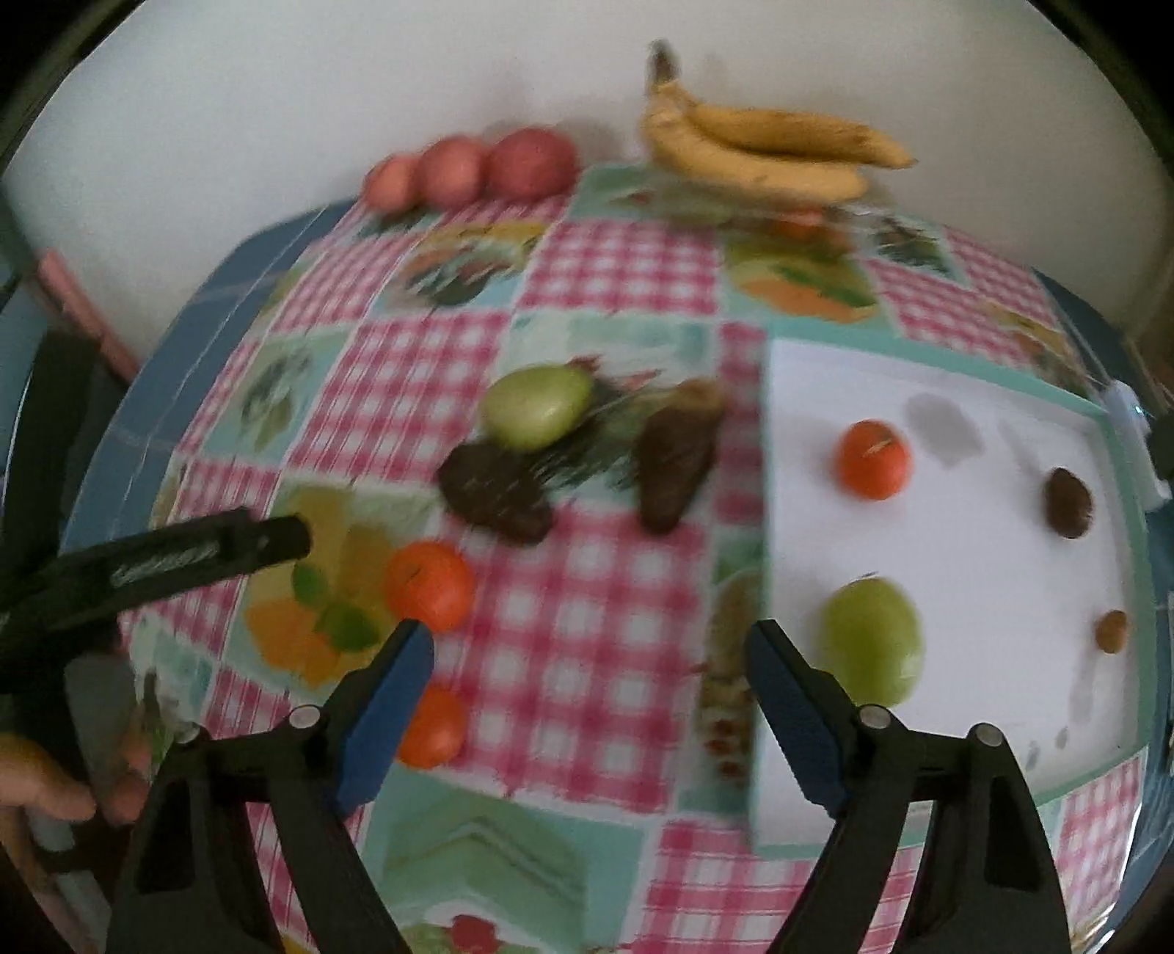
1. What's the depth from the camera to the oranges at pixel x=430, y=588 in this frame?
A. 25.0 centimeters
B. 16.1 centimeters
B.
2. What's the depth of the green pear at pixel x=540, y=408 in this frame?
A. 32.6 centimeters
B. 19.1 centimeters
B.
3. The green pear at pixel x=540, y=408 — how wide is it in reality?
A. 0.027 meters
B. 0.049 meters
B.
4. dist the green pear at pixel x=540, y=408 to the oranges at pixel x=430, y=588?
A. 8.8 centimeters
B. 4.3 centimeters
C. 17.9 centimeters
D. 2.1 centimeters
A.
